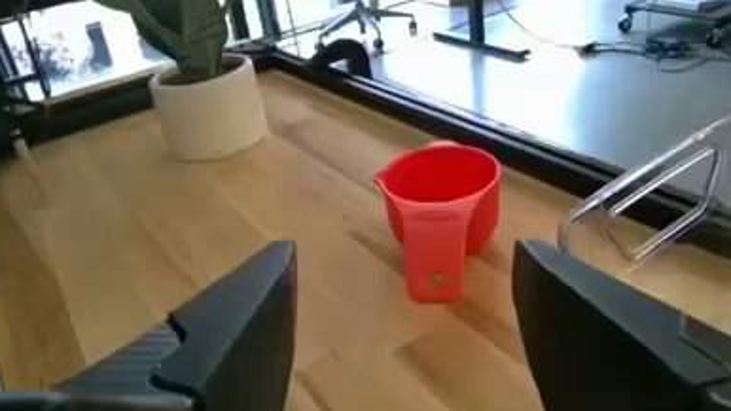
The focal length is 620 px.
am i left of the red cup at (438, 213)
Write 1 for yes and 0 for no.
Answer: 1
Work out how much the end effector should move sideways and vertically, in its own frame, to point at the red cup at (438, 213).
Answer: 3.6 cm to the right / 9.6 cm down.
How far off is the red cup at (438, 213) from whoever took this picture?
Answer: 34.7 cm.
